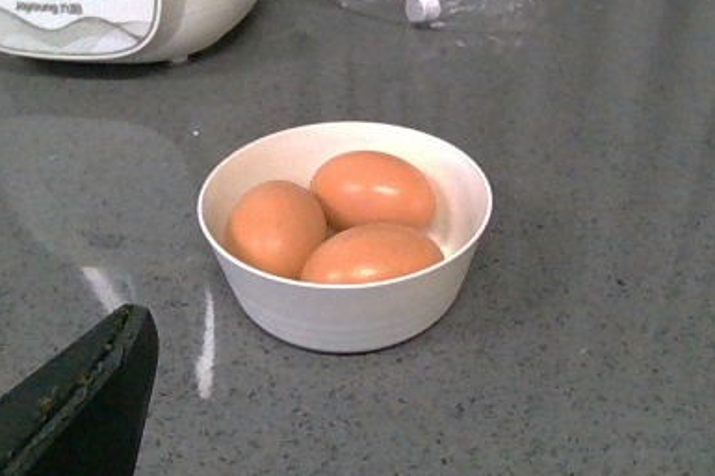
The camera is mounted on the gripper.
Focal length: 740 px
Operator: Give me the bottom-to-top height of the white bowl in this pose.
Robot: About 46 millimetres.
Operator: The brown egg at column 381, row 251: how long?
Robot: About 50 millimetres.
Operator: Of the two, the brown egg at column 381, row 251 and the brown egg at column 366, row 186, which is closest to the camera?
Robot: The brown egg at column 381, row 251.
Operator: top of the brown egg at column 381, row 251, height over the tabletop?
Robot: About 44 millimetres.
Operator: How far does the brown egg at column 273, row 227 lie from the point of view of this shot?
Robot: About 294 millimetres.
